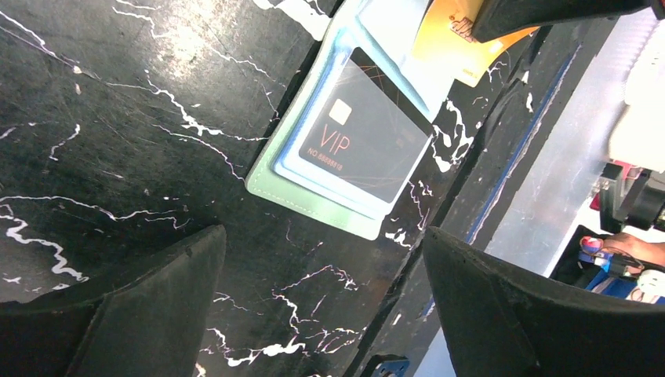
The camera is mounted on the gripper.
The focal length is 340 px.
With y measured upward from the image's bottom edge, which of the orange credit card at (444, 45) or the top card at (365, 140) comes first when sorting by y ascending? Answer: the top card
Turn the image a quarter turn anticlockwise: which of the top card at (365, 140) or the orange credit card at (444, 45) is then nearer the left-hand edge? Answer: the orange credit card
